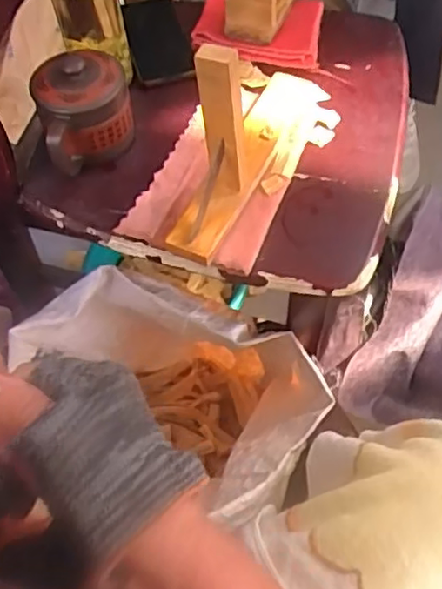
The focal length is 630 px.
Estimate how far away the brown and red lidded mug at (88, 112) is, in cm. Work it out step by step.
Endpoints: (67, 52), (101, 164)
Physical span ≈ 12.2 cm
Span in pixels = √((101 − 67)² + (164 − 52)²) = 117 px
Depth = focal length × physical span ÷ span in pixels = 630 × 12.2 ÷ 117 = 65.7 cm
